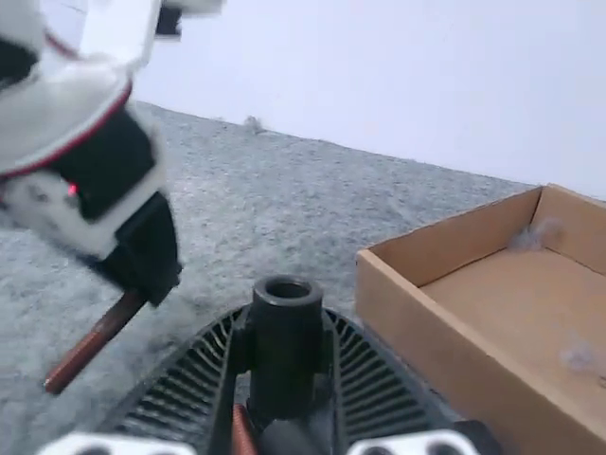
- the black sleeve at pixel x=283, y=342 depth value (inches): 4.4
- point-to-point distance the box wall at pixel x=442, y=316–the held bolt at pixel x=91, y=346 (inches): 5.6
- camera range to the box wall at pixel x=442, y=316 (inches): 6.5
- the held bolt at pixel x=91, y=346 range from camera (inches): 6.9
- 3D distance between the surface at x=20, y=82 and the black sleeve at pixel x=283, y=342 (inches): 4.0
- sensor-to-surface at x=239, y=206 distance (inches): 13.5
